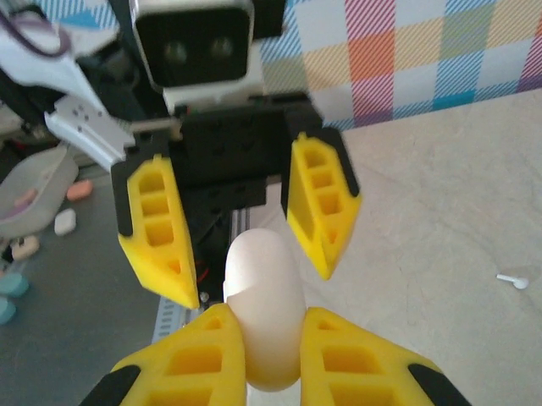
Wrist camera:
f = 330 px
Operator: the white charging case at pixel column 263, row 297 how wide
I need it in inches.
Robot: approx. 0.7 in
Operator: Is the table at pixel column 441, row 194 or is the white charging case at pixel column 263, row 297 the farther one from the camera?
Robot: the table
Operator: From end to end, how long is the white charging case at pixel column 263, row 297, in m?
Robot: approx. 0.042 m
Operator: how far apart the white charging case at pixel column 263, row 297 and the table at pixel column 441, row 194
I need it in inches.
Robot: approx. 21.3 in
